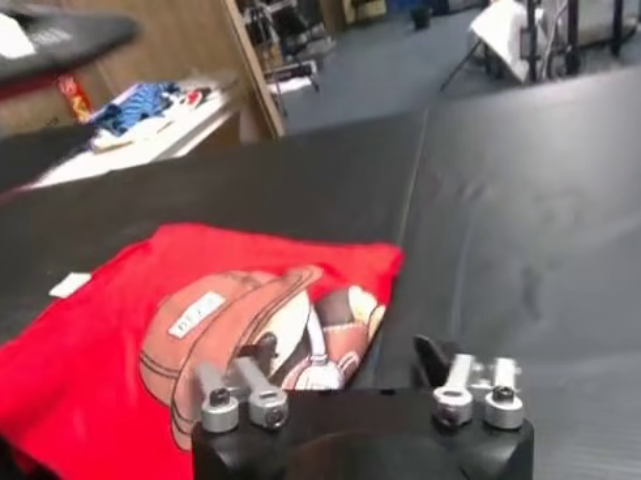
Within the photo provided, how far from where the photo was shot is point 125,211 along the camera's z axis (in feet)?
1.90

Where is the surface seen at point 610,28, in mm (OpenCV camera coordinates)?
(1953, -1426, 2871)

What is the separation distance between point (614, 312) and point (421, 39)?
5.03m

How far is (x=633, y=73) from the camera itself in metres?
0.45

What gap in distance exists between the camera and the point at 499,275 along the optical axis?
0.872 ft

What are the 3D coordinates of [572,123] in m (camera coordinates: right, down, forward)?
(0.238, -0.110, 0.402)

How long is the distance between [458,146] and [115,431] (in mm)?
377

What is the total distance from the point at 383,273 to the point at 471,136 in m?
0.24

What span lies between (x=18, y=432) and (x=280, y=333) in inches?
5.90

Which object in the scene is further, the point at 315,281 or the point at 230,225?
the point at 230,225

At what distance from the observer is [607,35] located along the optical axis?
9.195 feet

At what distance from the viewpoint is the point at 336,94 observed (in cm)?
385.4

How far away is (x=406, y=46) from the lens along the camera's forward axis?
4549 millimetres

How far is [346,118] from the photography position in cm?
324.4

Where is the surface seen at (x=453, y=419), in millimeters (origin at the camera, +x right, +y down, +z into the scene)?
(44, 59, 140)

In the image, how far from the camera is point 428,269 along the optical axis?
0.29m

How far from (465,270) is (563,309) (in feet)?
0.21

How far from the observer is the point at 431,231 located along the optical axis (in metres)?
0.33

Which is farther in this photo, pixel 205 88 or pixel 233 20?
pixel 205 88

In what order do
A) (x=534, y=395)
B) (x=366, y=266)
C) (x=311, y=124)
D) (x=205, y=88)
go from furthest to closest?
(x=311, y=124)
(x=205, y=88)
(x=366, y=266)
(x=534, y=395)

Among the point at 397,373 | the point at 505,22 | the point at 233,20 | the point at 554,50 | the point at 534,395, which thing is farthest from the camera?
the point at 505,22

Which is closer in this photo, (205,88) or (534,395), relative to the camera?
(534,395)

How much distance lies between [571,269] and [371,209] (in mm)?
173
